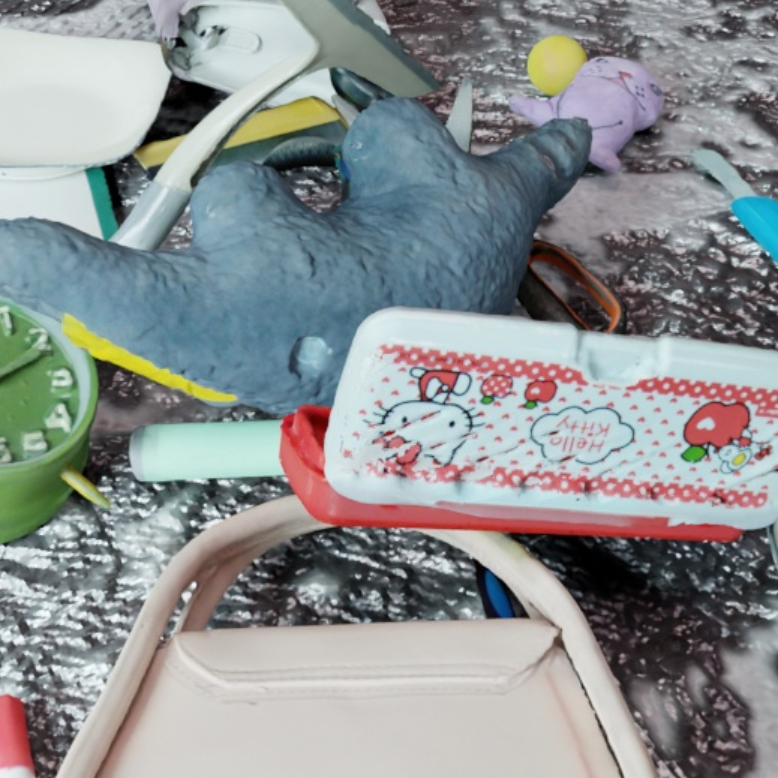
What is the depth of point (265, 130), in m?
0.814
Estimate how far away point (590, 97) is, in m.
0.861
